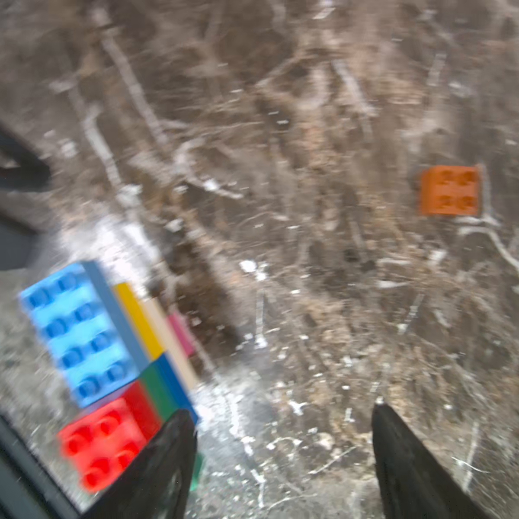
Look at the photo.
- Fingertips to the blue block: how far?
A. 10 cm B. 21 cm
- A
- Could you estimate how far the orange brick is from the fingertips of the gripper?
A. 19 cm B. 9 cm C. 13 cm D. 28 cm
- A
